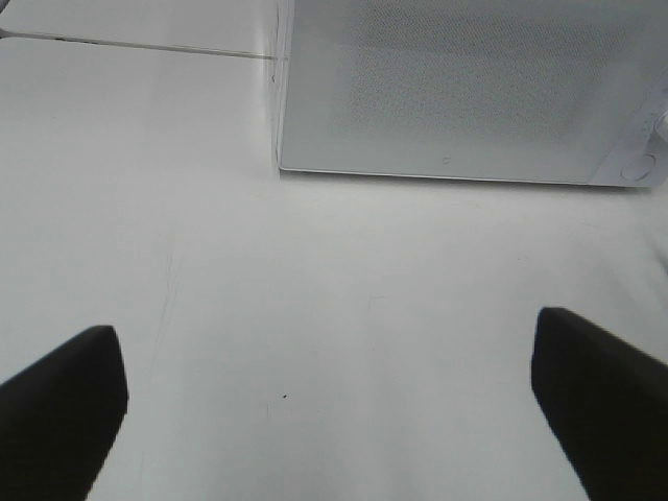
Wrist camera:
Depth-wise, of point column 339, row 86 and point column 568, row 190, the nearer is point column 339, row 86.
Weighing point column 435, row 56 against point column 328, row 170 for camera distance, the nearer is point column 435, row 56.
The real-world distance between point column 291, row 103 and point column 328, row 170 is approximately 0.08 m.
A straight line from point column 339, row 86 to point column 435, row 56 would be 0.07 m long.
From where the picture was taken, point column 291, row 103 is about 0.40 m away.
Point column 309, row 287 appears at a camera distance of 0.38 m.
